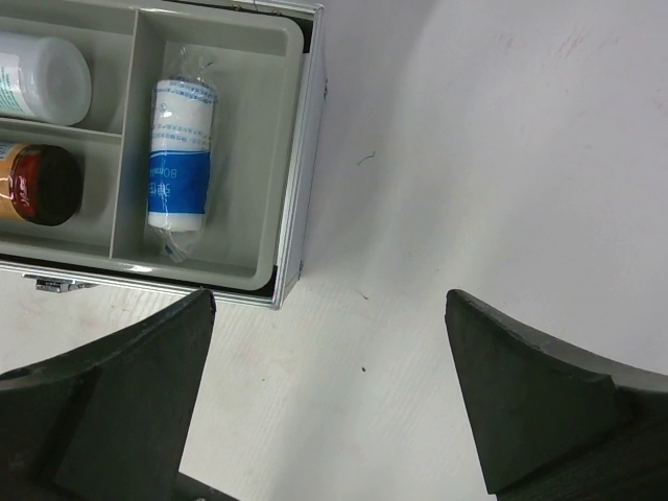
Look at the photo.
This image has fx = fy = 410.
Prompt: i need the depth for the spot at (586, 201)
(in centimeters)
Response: Along the camera's viewing axis, the spot at (586, 201) is 32.5 centimeters out.

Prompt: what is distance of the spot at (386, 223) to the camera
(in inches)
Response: The range from the camera to the spot at (386, 223) is 12.9 inches.

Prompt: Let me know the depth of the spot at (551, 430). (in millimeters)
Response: Relative to the camera, the spot at (551, 430) sits at a depth of 78 millimeters.

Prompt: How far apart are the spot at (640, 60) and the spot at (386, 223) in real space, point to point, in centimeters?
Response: Straight-line distance, the spot at (640, 60) to the spot at (386, 223): 23.6 centimeters.

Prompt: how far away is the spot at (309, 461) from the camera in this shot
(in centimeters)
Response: The distance between the lens and the spot at (309, 461) is 34.5 centimeters.

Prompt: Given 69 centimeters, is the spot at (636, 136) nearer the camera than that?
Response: Yes

